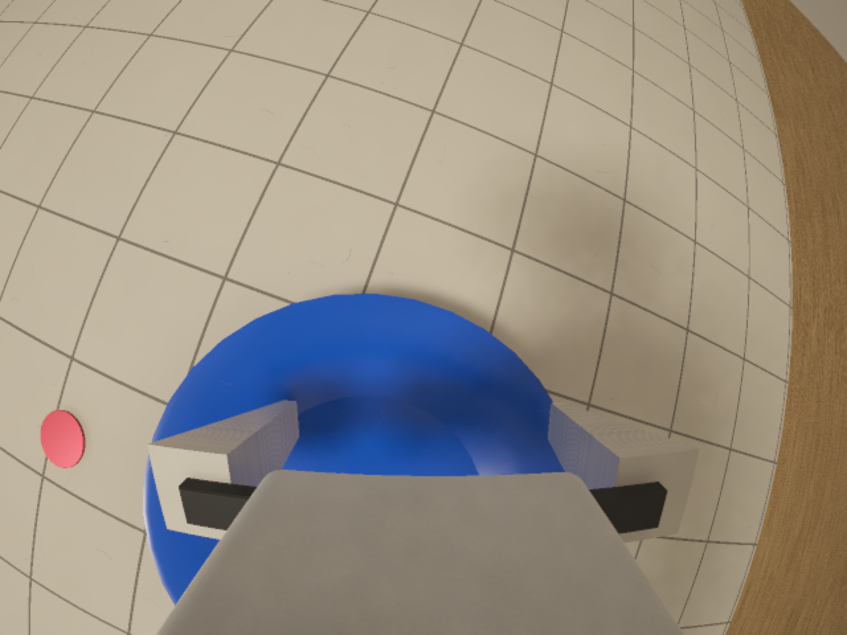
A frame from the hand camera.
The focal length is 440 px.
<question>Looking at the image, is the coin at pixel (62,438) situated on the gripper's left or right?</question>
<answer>That's left.</answer>
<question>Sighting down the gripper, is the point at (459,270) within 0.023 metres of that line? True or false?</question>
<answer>False.</answer>
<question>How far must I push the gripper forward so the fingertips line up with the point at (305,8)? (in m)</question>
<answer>0.070 metres along the approach axis.</answer>
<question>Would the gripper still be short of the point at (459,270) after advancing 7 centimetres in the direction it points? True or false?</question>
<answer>False.</answer>
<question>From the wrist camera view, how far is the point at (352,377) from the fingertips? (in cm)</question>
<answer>My estimate: 3.2 centimetres.</answer>
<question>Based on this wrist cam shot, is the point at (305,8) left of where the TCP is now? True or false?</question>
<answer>True.</answer>
